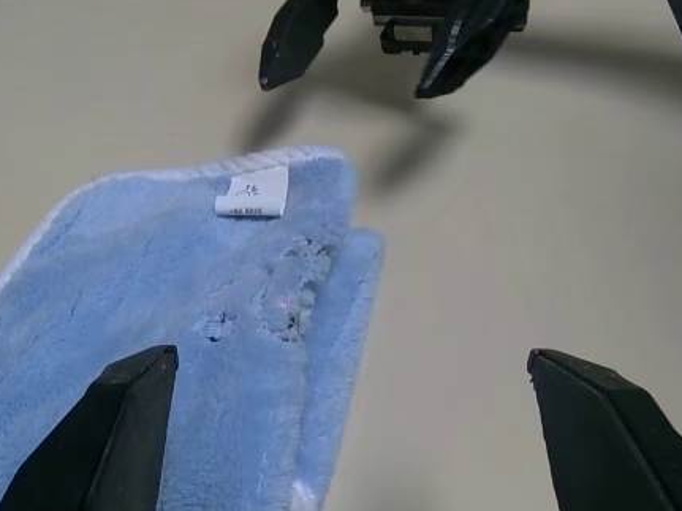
Judging by depth only, is point column 41, row 282 nearer to the viewer than point column 301, row 507? Return JSON. Answer: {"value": false}
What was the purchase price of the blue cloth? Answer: The photo cannot show that.
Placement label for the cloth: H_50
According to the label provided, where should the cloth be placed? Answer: At H_50.
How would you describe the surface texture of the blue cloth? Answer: The cloth has a soft, fuzzy pile with some matted or worn patches.
What distance is point column 48, row 252 from the camera at (centimetres)? Return JSON. Answer: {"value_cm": 24}
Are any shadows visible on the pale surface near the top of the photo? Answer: Yes, soft, blurred shadows are visible on the pale surface beneath the dark gripper near the top.
nearer the camera? the small white label at column 249, row 198 or point column 521, row 383
Return JSON. Answer: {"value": "point column 521, row 383"}
